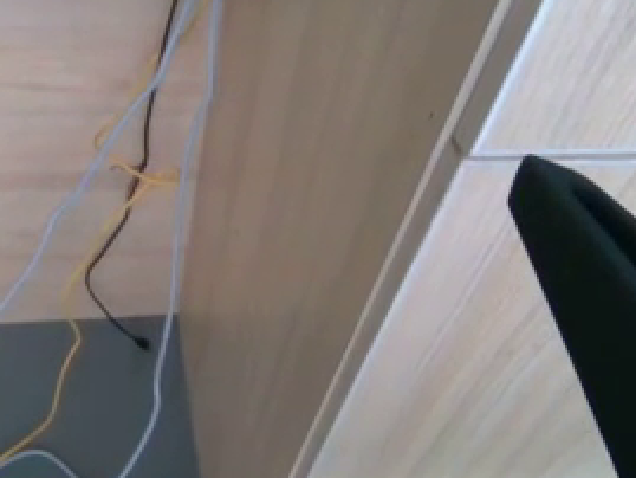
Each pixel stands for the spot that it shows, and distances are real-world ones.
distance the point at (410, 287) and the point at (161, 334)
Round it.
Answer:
31 inches
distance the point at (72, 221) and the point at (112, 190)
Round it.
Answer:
3 inches
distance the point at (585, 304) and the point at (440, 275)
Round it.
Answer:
13 inches
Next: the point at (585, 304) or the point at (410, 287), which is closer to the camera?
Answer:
the point at (585, 304)
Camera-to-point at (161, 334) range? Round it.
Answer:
46 inches
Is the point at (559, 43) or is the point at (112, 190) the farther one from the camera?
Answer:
the point at (112, 190)
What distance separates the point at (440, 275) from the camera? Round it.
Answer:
18 inches
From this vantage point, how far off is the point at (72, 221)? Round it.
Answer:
39 inches
